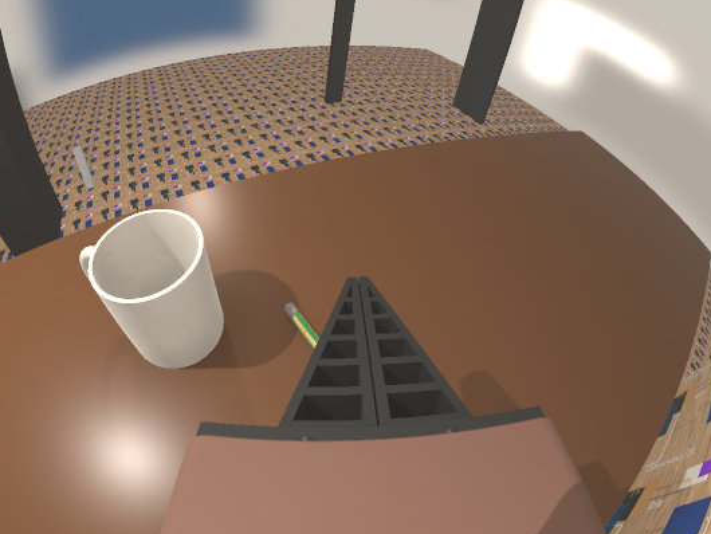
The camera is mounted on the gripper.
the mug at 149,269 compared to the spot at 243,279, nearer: the mug at 149,269
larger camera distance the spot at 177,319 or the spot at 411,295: the spot at 411,295
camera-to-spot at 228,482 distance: 5.6cm
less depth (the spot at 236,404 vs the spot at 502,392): the spot at 236,404
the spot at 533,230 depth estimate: 41.8cm
